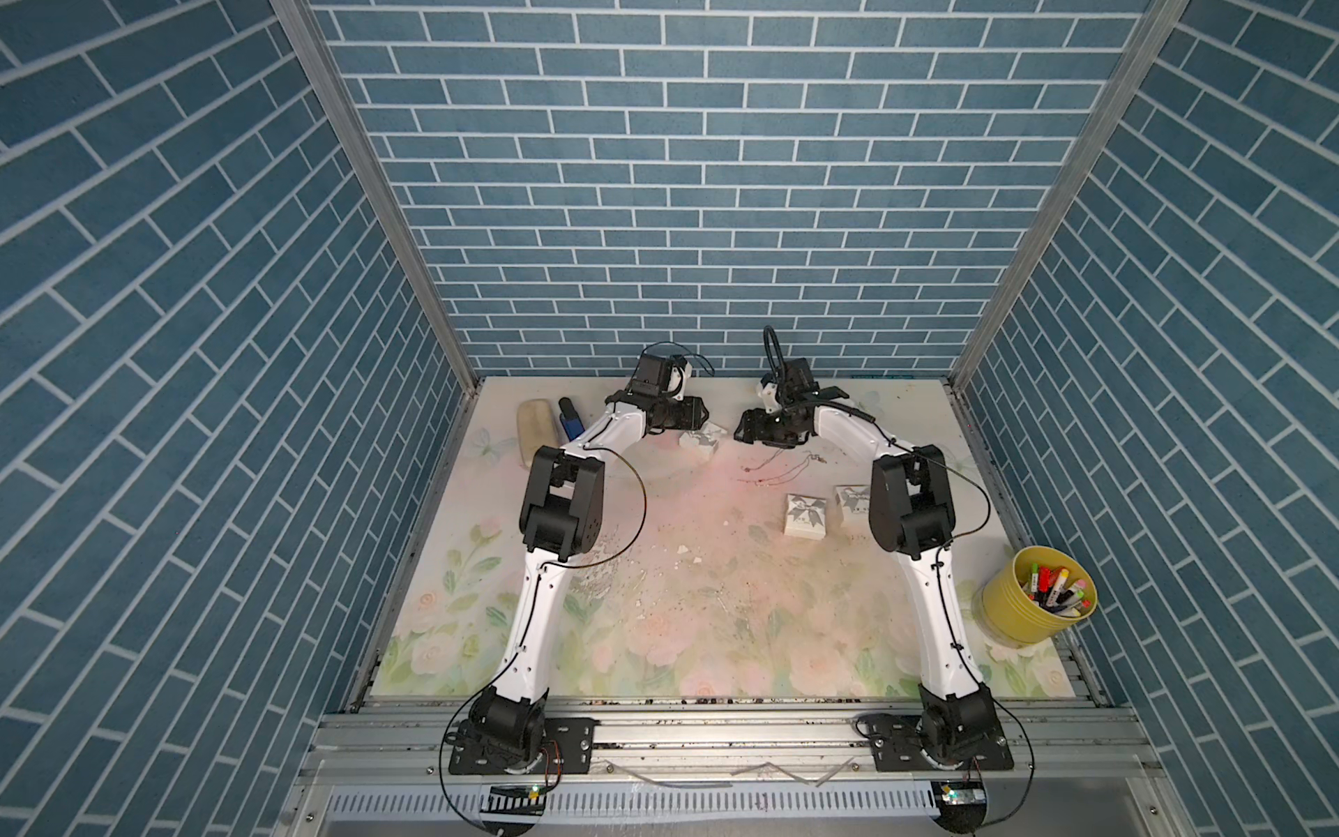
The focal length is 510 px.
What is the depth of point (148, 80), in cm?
52.5
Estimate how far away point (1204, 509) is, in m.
0.674
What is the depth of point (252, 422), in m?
0.654
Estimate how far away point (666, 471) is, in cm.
104.0
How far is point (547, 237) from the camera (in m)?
0.978
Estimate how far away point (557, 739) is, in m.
0.753
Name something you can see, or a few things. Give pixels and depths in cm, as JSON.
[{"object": "aluminium front rail", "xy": [663, 768], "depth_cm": 74.5}]
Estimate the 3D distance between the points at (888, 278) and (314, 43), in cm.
102.7
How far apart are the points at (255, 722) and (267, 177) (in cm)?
70.9
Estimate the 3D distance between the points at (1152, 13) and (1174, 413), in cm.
56.0
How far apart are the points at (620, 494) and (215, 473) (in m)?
0.604
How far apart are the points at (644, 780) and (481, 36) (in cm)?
109.1
